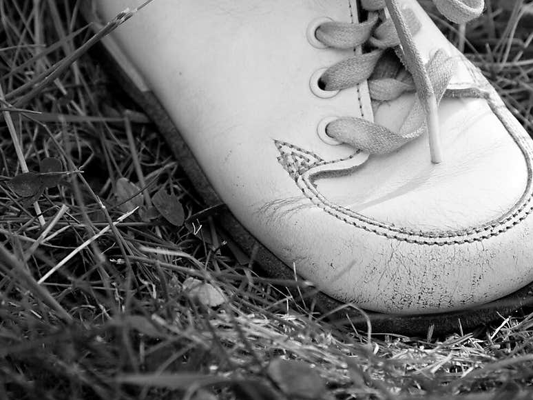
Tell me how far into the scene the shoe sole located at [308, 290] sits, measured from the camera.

About 26.4cm

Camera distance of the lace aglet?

About 26.6cm

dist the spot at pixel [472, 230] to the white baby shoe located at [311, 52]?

About 4.8cm

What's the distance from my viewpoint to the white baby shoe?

About 27.6cm

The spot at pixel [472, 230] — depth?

About 25.8cm

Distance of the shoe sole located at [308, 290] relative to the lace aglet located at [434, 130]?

About 3.9cm

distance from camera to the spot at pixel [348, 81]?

About 27.4cm

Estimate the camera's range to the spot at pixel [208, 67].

About 28.1cm

